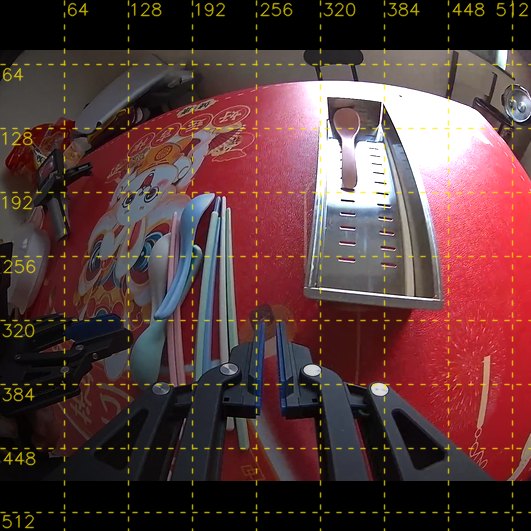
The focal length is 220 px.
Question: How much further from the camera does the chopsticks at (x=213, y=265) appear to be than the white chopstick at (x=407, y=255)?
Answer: roughly 3.7 cm

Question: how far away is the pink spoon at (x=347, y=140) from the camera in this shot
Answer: roughly 21.4 cm

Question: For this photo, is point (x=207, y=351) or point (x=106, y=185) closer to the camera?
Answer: point (x=207, y=351)

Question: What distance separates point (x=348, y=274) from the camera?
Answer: roughly 17.2 cm

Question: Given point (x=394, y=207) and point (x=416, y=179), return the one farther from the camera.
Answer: point (x=394, y=207)

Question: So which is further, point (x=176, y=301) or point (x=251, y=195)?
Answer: point (x=251, y=195)

